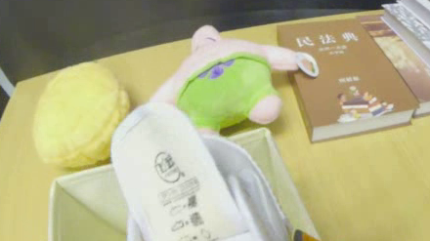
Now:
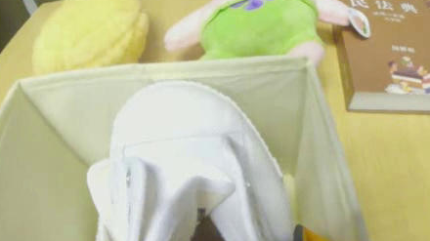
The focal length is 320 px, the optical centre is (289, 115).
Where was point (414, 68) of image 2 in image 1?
[360, 95]
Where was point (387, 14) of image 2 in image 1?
[331, 47]
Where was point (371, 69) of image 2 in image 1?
[324, 105]
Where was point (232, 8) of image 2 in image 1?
[198, 78]
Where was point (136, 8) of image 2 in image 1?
[115, 87]
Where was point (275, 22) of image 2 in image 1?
[236, 86]
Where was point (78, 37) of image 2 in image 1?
[73, 118]
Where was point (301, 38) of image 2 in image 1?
[260, 94]
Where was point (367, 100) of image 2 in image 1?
[325, 132]
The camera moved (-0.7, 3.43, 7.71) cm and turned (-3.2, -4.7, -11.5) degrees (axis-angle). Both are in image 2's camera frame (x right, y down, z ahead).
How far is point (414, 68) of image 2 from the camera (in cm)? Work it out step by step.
Same point in image 1: (360, 95)
Lens distortion: too large to triangulate
Estimated depth ≈ 38.2 cm
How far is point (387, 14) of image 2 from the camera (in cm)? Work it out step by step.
Same point in image 1: (331, 47)
Lens distortion: too large to triangulate
Estimated depth ≈ 46.7 cm
